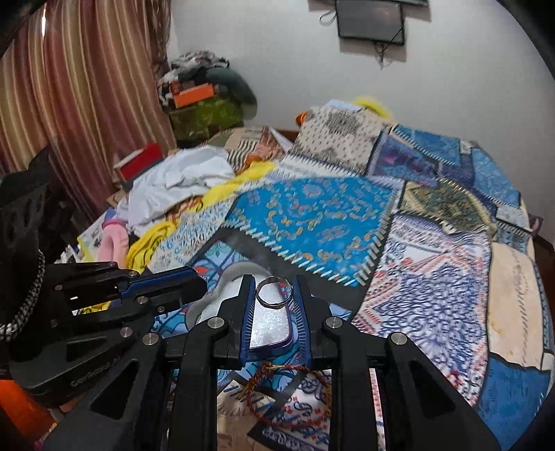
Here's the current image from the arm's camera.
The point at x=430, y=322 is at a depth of 5.2 inches.
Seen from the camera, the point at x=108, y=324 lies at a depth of 3.1 inches.
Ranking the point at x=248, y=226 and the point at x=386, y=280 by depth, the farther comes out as the point at x=248, y=226.
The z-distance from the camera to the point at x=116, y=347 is 2.7 inches.
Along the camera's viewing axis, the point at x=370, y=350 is 2.6 inches out.
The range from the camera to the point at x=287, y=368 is 5.6 inches.
